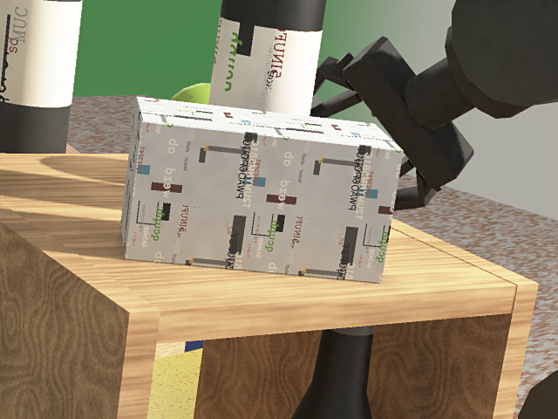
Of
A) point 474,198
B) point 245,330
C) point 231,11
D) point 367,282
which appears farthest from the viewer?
point 474,198

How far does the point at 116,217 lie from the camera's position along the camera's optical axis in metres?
0.78

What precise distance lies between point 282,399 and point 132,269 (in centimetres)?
28.8

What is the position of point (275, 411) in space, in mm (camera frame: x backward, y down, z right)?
(-955, 139, -3)

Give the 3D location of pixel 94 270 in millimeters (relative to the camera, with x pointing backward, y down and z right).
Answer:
(-676, 30, -90)

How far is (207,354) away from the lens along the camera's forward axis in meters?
1.03

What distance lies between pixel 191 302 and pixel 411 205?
49.7 centimetres

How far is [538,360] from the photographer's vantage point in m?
3.79

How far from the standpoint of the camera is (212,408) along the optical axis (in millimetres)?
1022

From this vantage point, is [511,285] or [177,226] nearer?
[177,226]

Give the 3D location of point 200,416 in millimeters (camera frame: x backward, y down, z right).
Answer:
(-1036, 155, -59)

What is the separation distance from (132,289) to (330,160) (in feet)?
0.41

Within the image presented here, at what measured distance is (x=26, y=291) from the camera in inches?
27.99

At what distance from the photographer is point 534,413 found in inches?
40.07

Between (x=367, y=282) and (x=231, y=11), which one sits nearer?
(x=367, y=282)

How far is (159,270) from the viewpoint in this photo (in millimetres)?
693

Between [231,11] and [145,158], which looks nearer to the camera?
[145,158]

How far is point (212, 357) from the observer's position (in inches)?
40.16

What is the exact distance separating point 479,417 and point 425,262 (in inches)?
3.71

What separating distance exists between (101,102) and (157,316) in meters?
6.10

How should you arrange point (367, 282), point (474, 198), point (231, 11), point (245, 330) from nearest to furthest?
point (245, 330) < point (367, 282) < point (231, 11) < point (474, 198)

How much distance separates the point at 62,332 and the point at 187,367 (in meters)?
0.67

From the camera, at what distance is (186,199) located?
698 mm
